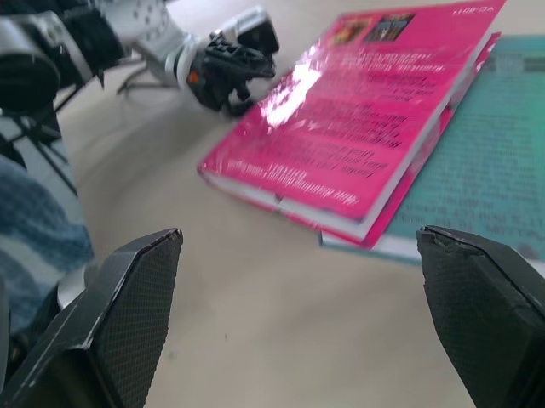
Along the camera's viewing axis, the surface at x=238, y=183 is 26 cm out.
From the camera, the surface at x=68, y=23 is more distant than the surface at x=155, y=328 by 23 cm.
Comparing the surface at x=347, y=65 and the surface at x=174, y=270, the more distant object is the surface at x=347, y=65.
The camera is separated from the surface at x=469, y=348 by 7 cm.
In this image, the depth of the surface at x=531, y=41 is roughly 28 cm.
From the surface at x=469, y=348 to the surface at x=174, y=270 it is 7 cm.
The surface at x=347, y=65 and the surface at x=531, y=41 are 16 cm apart.
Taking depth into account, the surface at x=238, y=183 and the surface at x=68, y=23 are 23 cm apart.
